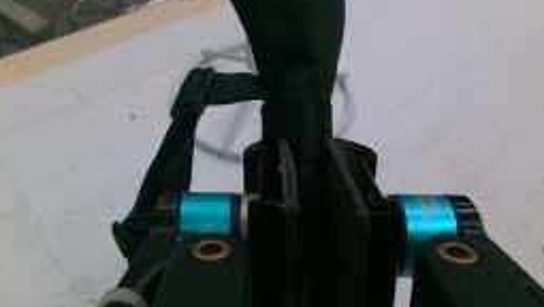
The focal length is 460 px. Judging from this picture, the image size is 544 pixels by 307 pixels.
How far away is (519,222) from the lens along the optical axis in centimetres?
28.5

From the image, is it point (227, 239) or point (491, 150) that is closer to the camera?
point (227, 239)

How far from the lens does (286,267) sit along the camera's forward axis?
0.081m

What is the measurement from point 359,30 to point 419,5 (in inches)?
3.19

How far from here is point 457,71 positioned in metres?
0.387

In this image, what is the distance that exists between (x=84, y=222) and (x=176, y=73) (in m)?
0.151

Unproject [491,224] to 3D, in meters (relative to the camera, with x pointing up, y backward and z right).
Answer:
(-0.043, -0.283, 0.133)

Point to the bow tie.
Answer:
[289, 39]

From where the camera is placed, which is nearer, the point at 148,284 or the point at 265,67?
the point at 148,284

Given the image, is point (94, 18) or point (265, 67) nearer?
point (265, 67)

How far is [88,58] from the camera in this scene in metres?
0.389

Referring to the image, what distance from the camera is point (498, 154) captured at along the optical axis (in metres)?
0.323

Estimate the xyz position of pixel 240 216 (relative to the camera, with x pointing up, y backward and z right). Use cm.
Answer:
(-1.1, -8.4, -0.6)

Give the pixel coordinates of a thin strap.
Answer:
[176,143]

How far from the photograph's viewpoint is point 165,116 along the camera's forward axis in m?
0.342

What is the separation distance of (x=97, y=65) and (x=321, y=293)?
343mm

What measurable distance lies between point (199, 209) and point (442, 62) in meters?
0.358

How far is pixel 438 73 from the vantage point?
0.384 metres

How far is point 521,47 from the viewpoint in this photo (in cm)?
41.2
